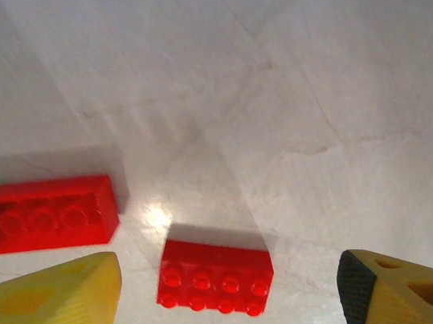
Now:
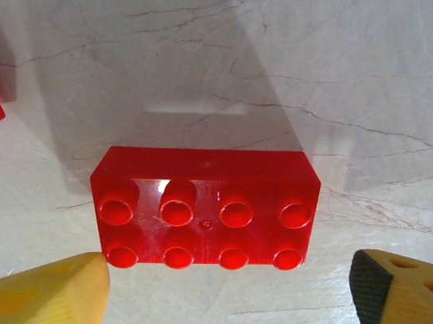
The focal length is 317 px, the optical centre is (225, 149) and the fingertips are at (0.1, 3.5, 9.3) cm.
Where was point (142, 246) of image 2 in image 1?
[180, 297]
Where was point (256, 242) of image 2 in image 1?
[239, 300]
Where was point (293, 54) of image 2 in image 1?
[268, 205]
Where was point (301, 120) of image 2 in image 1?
[269, 235]
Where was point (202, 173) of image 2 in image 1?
[216, 262]
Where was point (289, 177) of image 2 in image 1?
[258, 268]
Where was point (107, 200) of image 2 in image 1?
[169, 274]
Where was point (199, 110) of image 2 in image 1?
[218, 226]
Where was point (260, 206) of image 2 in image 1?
[243, 283]
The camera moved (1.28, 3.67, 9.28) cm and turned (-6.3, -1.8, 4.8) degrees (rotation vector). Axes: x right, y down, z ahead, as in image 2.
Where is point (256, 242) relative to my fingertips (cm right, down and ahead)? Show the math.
Same point in image 1: (239, 300)
Lens distortion: small, but the parallax is too slight for a reliable depth
Estimated depth ≈ 9.3 cm
Right of the camera = (x - centre x) · depth / focal length = (256 - 225) · 9.3 / 317 = 0.9 cm
Down from the camera = (y - centre y) · depth / focal length = (242 - 149) · 9.3 / 317 = 2.7 cm
Offset = (right, down, depth) - fingertips = (0.9, 2.7, 9.3) - (0.1, 3.5, 9.3) = (0.8, -0.8, 0.0) cm
Between the fingers? yes
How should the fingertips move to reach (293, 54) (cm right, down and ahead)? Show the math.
Same point in image 1: (268, 205)
Lens distortion: small
With the camera's turn undone = (268, 205) rotated by (6.3, 1.8, -4.8) degrees = (281, 166)
Disparity in y = 166 - 54 = 112 px
Pixels from centre = 166 - 149 = 17 px
Depth = (focal length · move down - pixels from centre · move ahead) / disparity = (317 · 3.67 - 17 · 9.28) / 112 = (1163.39 - 157.76) / 112 = 1005.63 / 112 = 9.0 cm
Right of the camera = (x - centre x) · depth / focal length = (293 - 225) · 9.0 / 317 = 1.9 cm
Down from the camera = (y - centre y) · depth / focal length = (54 - 149) · 9.0 / 317 = -2.7 cm
Offset = (right, down, depth) - fingertips = (1.9, -2.7, 9.0) - (0.1, 3.5, 9.3) = (1.8, -6.2, -0.3) cm
Between the fingers? no
